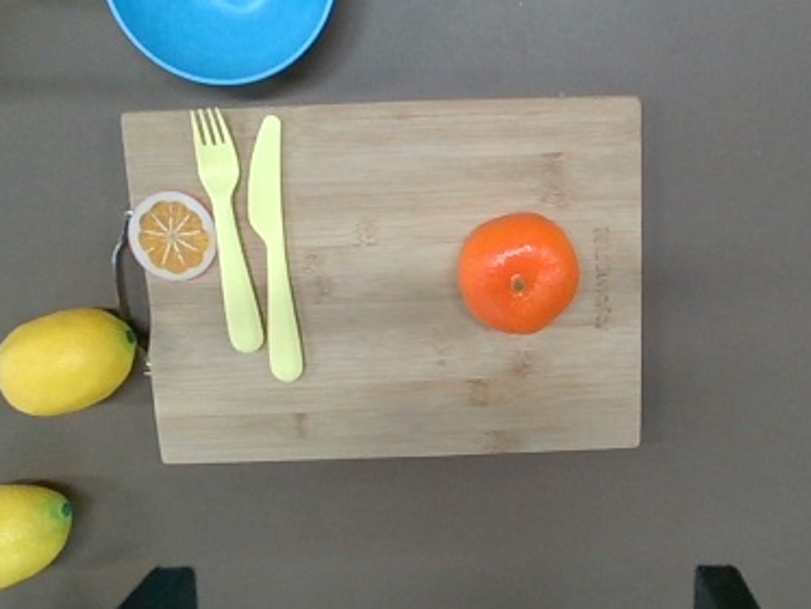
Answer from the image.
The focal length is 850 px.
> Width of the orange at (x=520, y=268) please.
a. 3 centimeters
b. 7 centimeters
b. 7 centimeters
